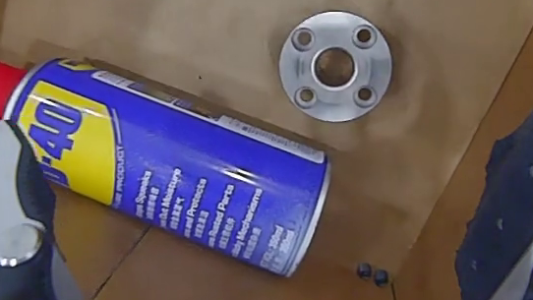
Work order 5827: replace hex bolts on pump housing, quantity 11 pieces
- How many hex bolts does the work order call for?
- The work order calls for 11 hex bolts.
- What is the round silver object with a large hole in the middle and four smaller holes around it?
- It is a metal flange.
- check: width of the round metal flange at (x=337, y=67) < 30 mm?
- No
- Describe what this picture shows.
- A blue and yellow spray can lies on its side near a round metal part on a brown surface, with parts of a gripper at the left and right edges.
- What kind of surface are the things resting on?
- A flat brown surface, like cardboard
